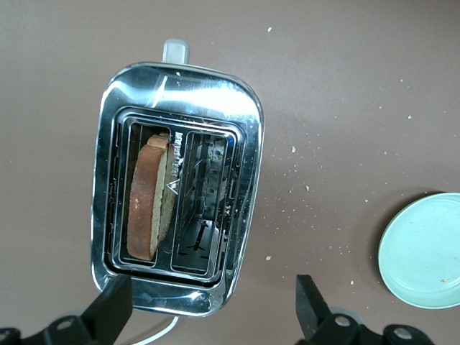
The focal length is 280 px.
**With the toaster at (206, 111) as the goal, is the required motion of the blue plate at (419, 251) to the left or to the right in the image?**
Left.

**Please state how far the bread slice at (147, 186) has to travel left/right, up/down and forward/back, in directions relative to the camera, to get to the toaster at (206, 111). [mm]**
Right by 43 mm, up by 65 mm, forward by 28 mm.

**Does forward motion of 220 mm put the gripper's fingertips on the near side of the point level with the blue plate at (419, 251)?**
Yes.

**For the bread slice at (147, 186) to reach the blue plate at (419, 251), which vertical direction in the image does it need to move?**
Down.

